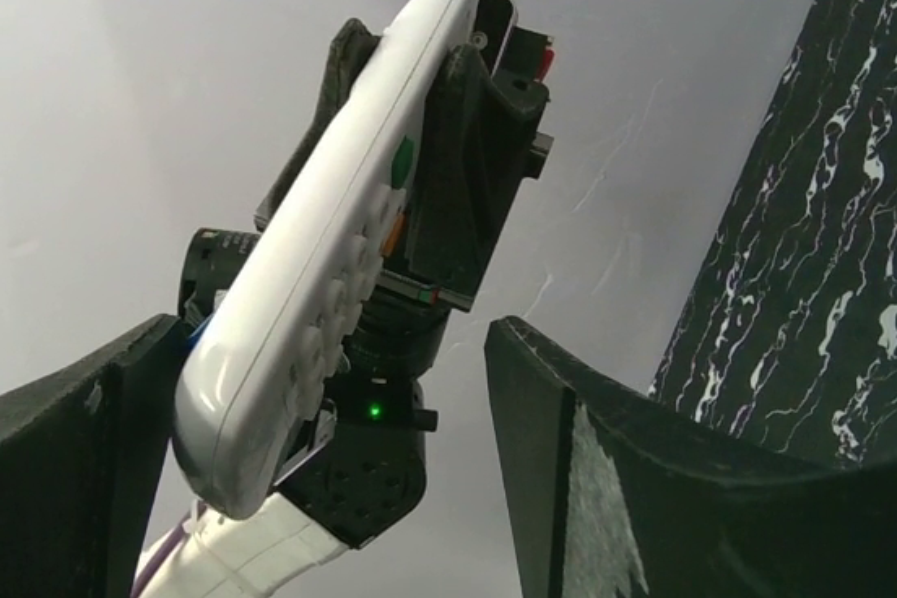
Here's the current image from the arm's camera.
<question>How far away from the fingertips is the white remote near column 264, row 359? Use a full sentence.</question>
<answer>The separation between the fingertips and the white remote near column 264, row 359 measures 3.3cm.</answer>
